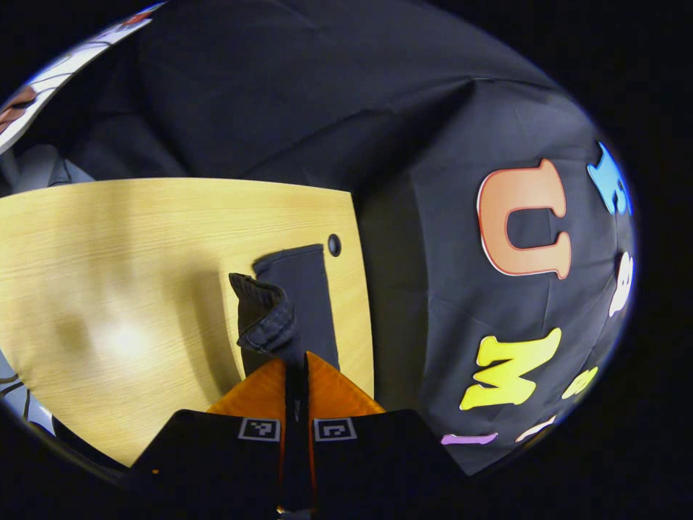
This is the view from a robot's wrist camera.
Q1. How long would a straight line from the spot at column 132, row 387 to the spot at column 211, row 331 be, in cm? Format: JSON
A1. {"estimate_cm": 15.0}

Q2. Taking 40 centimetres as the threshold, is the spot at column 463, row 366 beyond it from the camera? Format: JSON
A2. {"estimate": true}

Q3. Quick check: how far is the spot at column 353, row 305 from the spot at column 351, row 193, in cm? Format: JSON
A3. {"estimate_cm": 37.9}

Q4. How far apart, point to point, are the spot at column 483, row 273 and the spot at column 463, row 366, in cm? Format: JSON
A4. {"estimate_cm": 33.0}

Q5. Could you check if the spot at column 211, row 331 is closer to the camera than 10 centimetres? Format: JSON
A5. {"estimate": false}

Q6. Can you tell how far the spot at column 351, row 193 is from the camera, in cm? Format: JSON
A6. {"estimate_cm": 69.5}

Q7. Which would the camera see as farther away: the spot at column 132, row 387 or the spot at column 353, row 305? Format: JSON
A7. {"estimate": "spot at column 353, row 305"}

